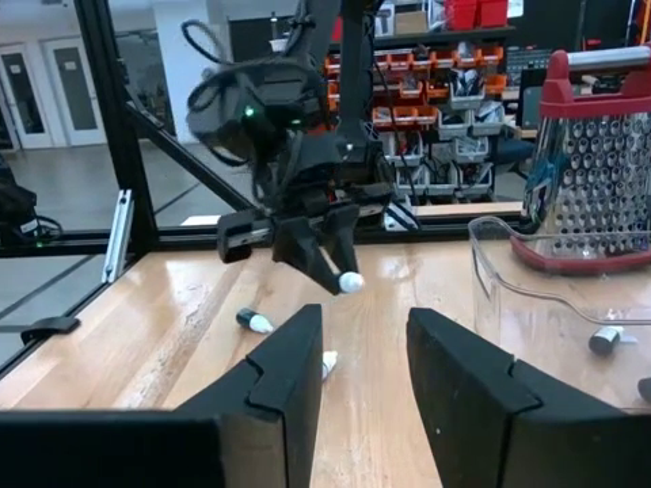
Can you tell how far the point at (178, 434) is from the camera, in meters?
Roughly 0.035 m from the viewpoint.

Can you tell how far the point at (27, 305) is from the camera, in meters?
Roughly 2.519 m from the viewpoint.

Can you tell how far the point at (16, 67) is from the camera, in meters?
Roughly 4.695 m from the viewpoint.

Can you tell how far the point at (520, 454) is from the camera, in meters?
Roughly 0.057 m from the viewpoint.

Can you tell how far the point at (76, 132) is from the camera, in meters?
Roughly 4.965 m from the viewpoint.

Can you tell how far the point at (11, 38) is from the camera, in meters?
Roughly 4.598 m from the viewpoint.

